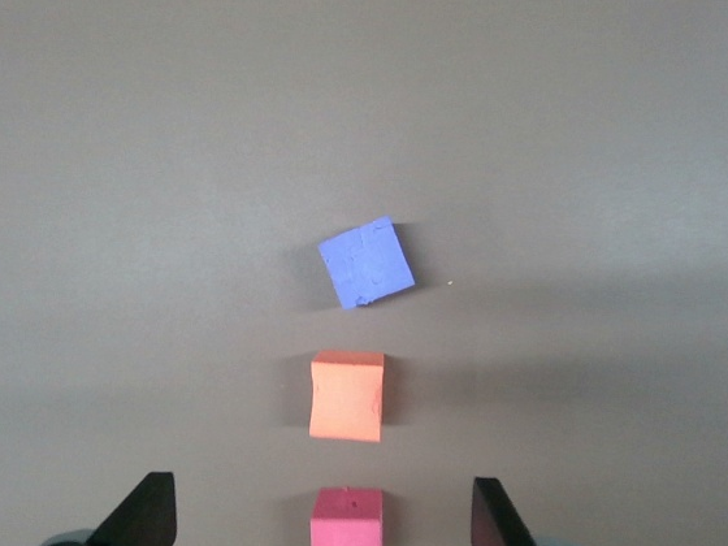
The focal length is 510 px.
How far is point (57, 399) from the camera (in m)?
0.488
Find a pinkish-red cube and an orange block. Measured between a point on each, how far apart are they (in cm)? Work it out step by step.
Pinkish-red cube: pixel (346, 536), depth ≈ 42.4 cm
Orange block: pixel (346, 397), depth ≈ 40.9 cm
Offset in the image plane ≈ 12.0 cm
Depth offset = 42.4 − 40.9 = 1.5 cm
Straight-line distance = √(offset in the image plane² + depth offset²) = √(12.0² + 1.5²) = 12.1 cm
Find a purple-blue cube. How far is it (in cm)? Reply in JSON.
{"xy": [368, 261], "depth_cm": 39.9}
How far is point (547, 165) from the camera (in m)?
0.440
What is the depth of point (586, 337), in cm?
45.3
